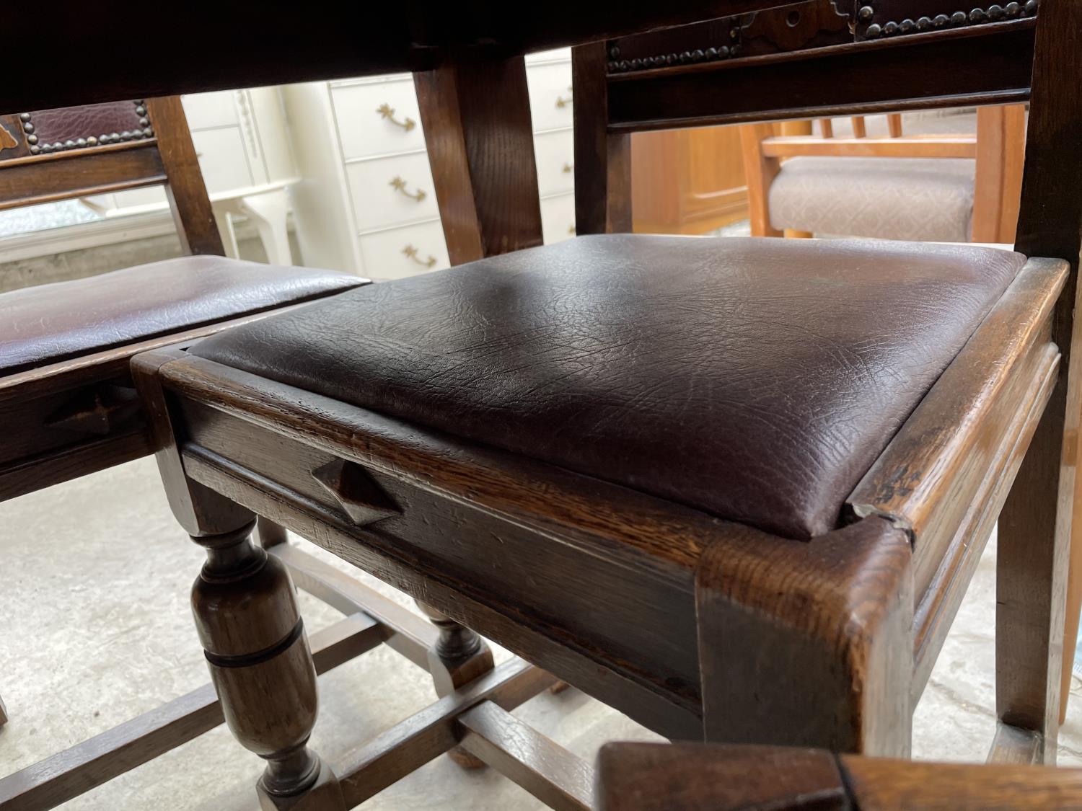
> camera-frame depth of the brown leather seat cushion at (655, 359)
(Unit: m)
0.703 m
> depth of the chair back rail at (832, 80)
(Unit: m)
0.983 m
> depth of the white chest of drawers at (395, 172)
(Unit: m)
2.627 m
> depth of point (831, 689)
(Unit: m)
0.544 m
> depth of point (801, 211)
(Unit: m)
1.945 m
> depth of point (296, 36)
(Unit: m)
0.965 m
